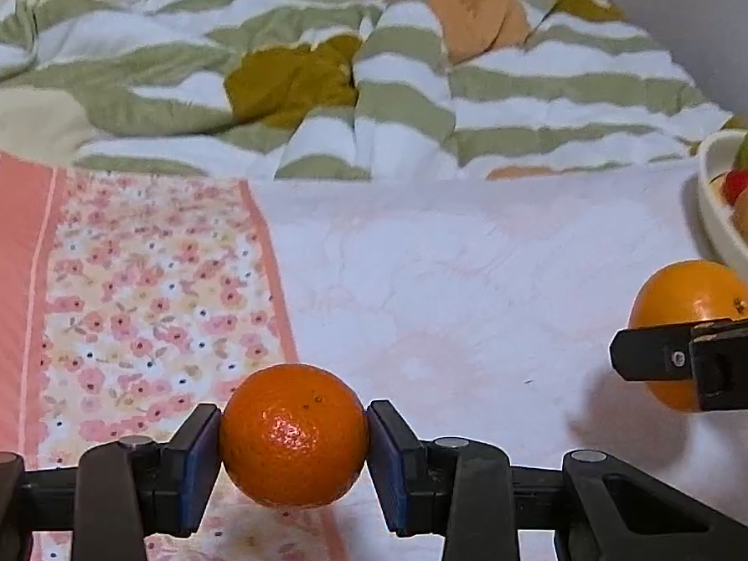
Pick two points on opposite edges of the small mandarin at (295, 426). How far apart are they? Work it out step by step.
Real size ≈ 3.4 cm
Endpoints: (295, 362), (295, 508)
Apparent size = 508 - 362 = 146 px
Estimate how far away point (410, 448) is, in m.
0.116
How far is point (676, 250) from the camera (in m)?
0.329
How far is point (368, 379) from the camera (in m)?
0.260
